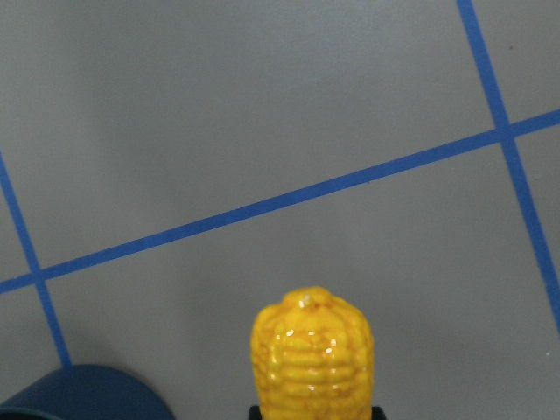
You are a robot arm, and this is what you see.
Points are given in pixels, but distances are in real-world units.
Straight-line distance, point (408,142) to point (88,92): 0.260 meters.
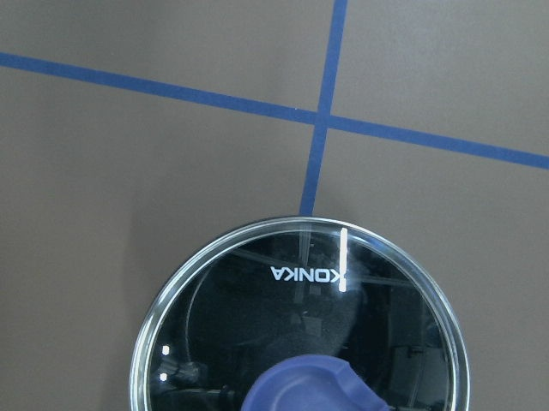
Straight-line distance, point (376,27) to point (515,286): 0.223 meters.
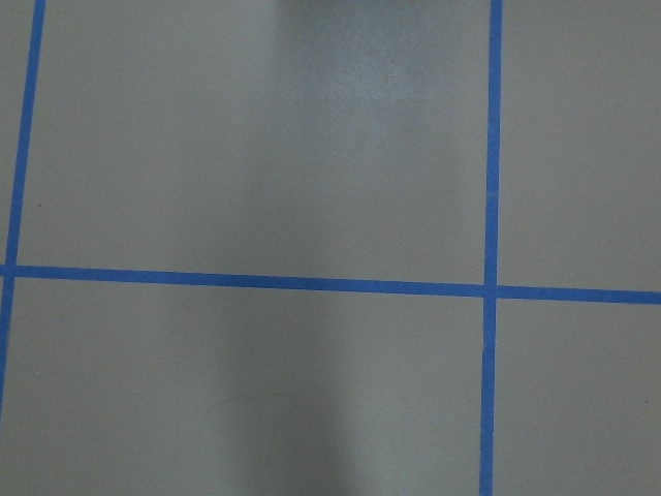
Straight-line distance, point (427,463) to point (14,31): 0.508 meters.
